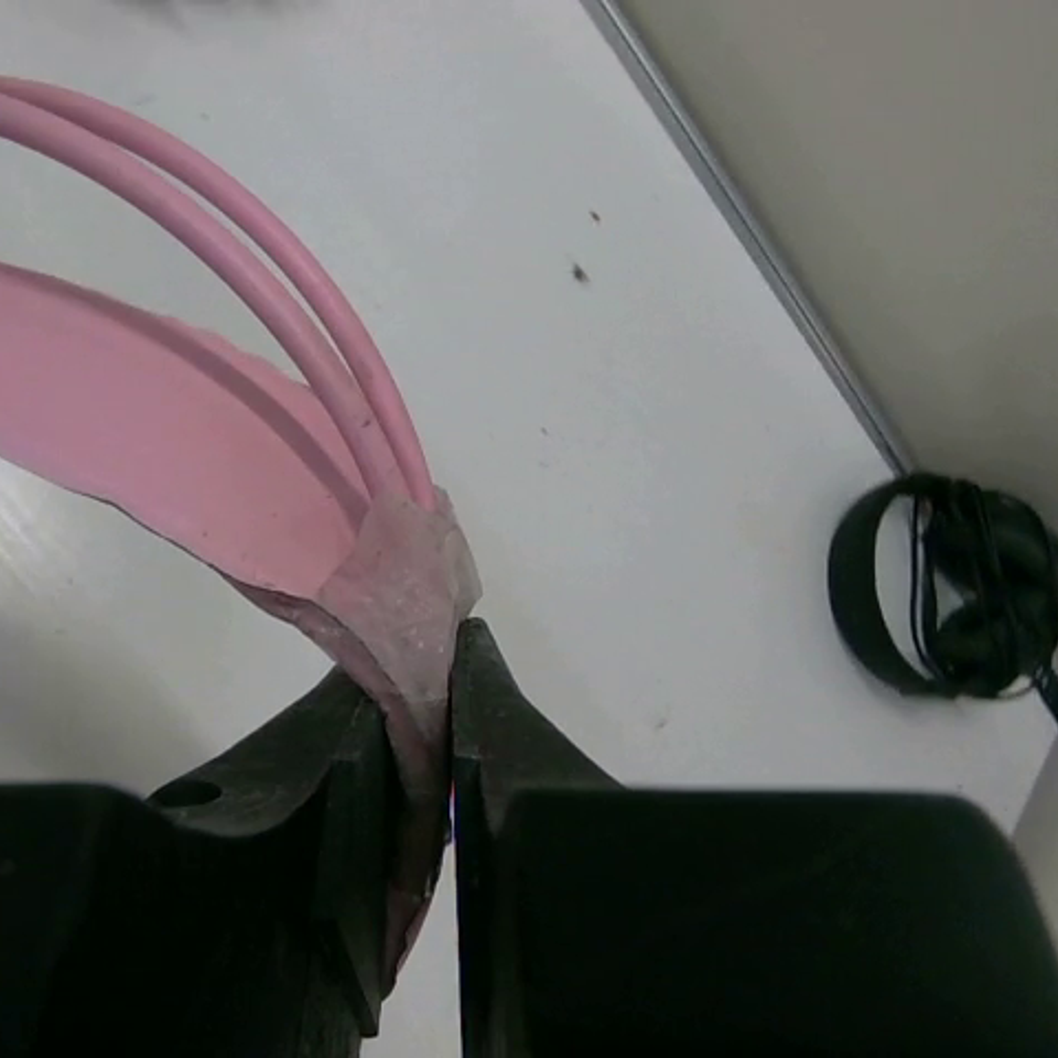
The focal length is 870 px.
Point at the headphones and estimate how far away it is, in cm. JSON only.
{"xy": [979, 538], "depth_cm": 60.5}
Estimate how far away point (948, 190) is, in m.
0.54
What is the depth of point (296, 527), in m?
0.11
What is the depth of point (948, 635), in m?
0.62
